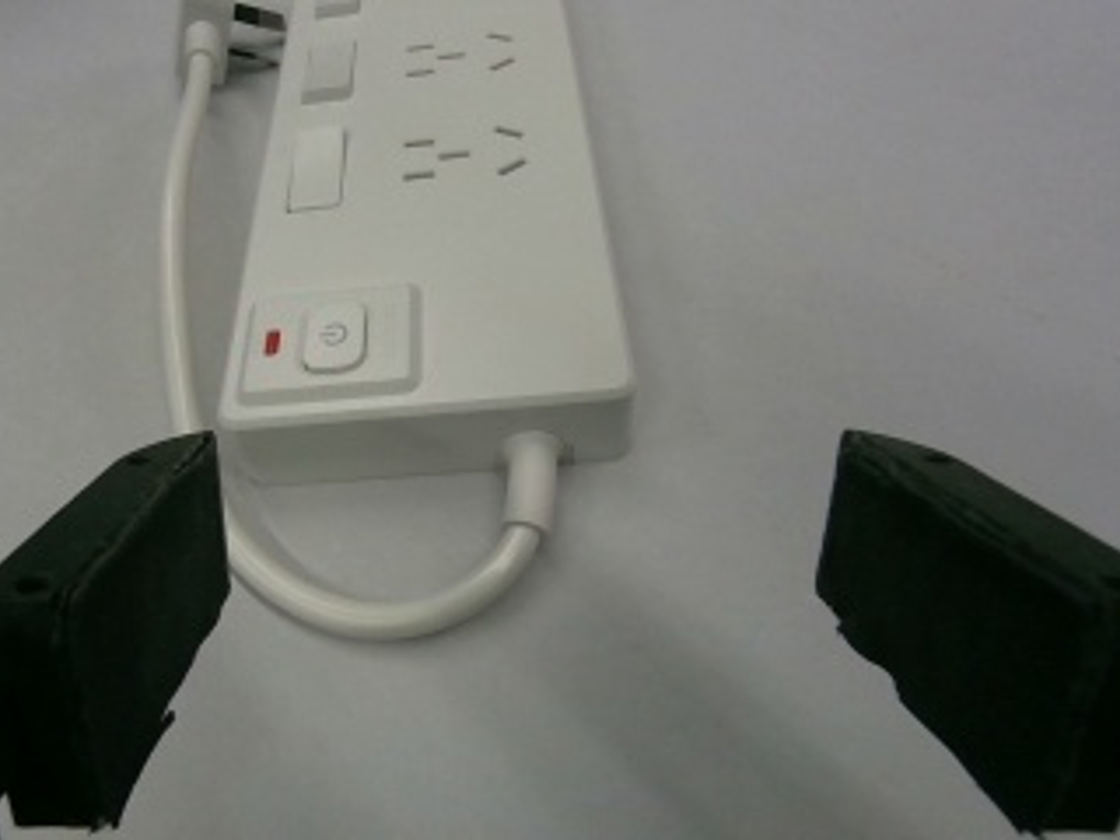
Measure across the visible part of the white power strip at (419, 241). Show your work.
True size ≈ 8.3 cm
Endpoints: (253, 241), (603, 241)
Size in the image = 603 − 253 = 350 px
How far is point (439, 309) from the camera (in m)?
0.17
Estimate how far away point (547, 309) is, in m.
0.16
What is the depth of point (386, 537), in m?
0.16
